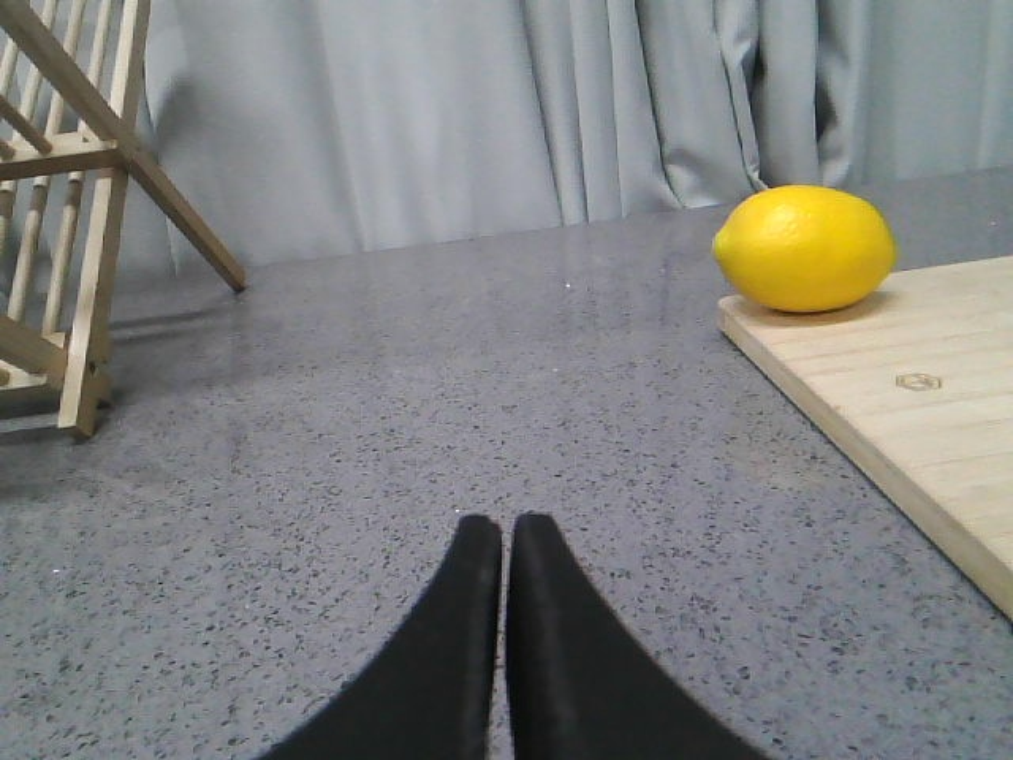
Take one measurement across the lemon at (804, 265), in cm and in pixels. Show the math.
Physical size: about 6.1 cm
Endpoints: (804, 186), (804, 311)
Size in pixels = 311 - 186 = 125 px
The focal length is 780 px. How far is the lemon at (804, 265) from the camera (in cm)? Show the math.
Distance from the camera = focal length * physical size / size in pixels = 780 * 6.1 / 125 = 38.1 cm
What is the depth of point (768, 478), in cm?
30.3
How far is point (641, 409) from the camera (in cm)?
37.2
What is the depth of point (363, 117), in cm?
74.3
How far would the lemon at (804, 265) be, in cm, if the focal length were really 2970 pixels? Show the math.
Distance from the camera = focal length * physical size / size in pixels = 2970 * 6.1 / 125 = 144.9 cm
